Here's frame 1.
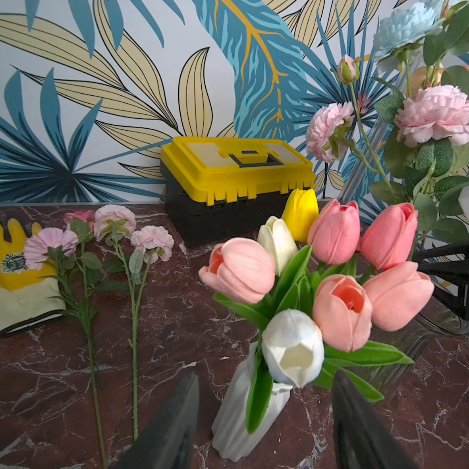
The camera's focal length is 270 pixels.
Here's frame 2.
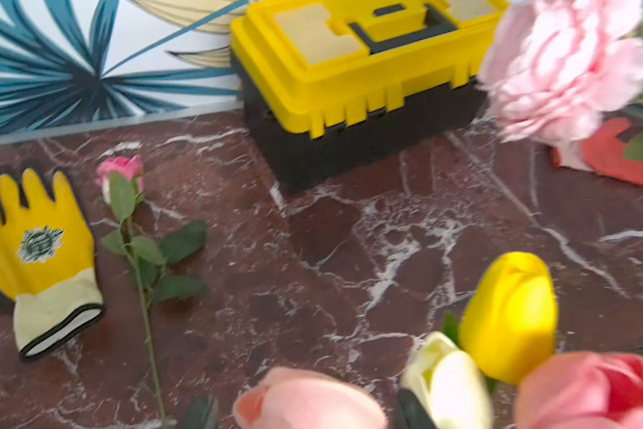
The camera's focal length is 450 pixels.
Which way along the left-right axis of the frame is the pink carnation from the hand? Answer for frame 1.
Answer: right
